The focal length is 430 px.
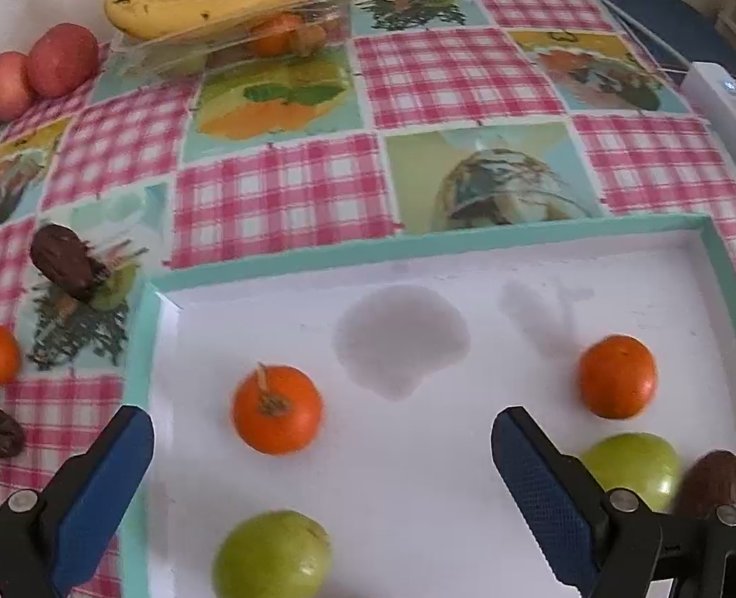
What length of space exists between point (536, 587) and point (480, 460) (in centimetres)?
6.4

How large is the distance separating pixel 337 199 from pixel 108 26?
0.374m

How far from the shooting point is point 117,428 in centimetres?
8.6

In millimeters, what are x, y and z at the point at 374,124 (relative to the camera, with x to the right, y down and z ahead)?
(5, -101, 237)

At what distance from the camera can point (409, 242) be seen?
18.0 cm

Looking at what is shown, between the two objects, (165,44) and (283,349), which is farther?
(165,44)

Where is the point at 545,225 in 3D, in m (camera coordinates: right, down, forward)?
(0.078, -0.032, 0.175)

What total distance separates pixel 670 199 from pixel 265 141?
0.248 meters

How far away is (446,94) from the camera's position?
0.800ft

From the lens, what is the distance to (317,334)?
19.3cm

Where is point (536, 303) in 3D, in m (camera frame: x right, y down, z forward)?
(0.079, 0.002, 0.192)

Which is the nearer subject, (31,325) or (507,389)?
(507,389)

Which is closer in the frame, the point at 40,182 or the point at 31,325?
the point at 31,325

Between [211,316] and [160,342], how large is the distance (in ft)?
0.093

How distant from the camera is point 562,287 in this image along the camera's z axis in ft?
0.635

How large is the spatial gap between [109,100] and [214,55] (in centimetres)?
11.2

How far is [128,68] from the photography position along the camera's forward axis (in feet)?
1.037

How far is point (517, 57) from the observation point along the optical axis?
26.5 cm

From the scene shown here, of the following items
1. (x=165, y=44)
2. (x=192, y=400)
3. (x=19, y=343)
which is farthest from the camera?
(x=165, y=44)

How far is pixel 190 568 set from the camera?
15.1 centimetres

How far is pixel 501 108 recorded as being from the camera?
0.774 ft

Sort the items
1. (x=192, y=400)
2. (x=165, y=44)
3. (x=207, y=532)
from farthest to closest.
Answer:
1. (x=165, y=44)
2. (x=192, y=400)
3. (x=207, y=532)

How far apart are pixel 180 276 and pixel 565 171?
0.210 m
